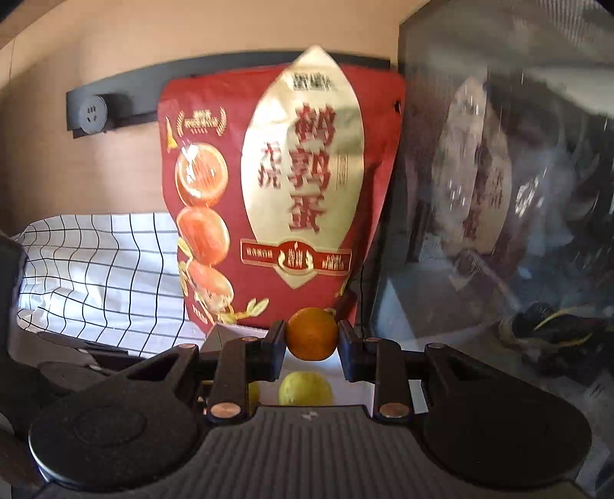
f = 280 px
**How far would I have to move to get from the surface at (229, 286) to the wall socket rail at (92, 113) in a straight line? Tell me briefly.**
From the surface at (229, 286) to the wall socket rail at (92, 113) it is 325 mm.

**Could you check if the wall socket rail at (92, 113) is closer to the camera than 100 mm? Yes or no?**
No.

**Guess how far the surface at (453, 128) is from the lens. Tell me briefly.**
The distance between the lens and the surface at (453, 128) is 176 mm.

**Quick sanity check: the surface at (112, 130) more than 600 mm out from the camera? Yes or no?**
No.

